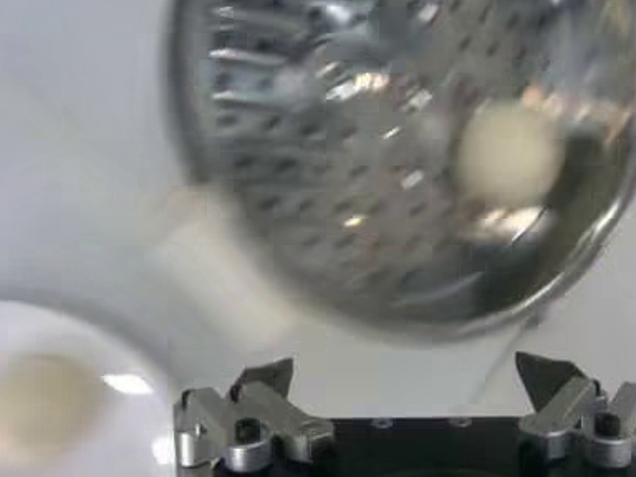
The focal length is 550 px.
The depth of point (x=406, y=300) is 0.330 metres.
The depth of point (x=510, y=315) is 0.304 metres.
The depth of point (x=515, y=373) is 0.578 metres.
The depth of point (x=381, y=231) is 0.358 metres.
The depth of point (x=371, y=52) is 0.350 metres.
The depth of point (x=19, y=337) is 0.431 metres.
